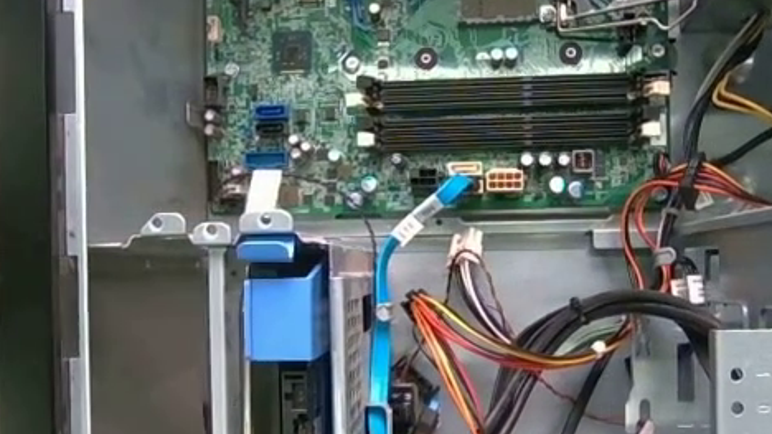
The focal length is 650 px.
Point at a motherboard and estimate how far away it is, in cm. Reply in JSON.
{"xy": [423, 23], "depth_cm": 34.6}
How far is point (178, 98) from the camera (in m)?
0.331
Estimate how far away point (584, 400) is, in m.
0.347
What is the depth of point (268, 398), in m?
0.214
